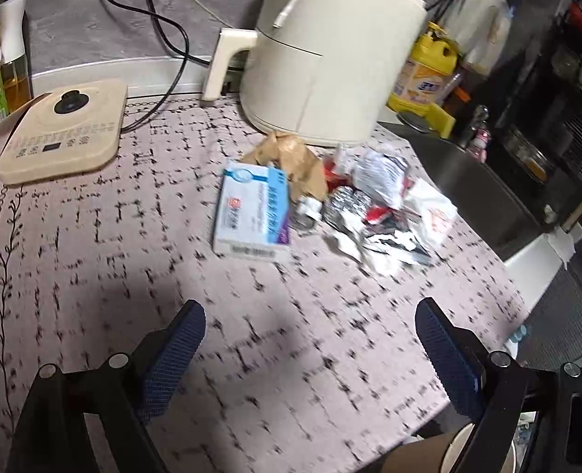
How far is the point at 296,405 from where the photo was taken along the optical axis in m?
0.176

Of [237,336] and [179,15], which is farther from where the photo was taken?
[179,15]

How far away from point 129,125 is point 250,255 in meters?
0.242

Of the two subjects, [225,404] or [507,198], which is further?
[507,198]

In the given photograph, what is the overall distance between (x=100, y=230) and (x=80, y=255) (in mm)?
32

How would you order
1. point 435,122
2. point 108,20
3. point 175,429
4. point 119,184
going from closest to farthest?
point 175,429, point 119,184, point 108,20, point 435,122

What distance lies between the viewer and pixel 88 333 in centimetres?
16.3

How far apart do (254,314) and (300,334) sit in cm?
3.8

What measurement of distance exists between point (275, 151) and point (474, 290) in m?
0.291

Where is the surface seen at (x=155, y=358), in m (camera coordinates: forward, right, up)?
(0.073, -0.041, -0.037)

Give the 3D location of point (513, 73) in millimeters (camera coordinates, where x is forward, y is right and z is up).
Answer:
(503, 602, 442)

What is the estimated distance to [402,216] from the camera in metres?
0.279

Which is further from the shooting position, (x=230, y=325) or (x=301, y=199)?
(x=301, y=199)

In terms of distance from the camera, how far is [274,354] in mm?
198

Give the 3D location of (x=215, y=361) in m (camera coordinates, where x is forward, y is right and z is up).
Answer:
(0.183, -0.054, -0.088)

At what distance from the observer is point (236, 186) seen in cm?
26.6

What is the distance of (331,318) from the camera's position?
0.752 feet

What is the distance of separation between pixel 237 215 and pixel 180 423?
6.78 inches

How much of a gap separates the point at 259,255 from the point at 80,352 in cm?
17.1

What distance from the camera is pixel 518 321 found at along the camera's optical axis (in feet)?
0.903

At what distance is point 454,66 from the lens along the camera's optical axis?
1.751ft

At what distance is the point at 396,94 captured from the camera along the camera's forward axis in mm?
581

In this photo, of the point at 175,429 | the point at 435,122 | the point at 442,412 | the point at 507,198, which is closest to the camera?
the point at 175,429
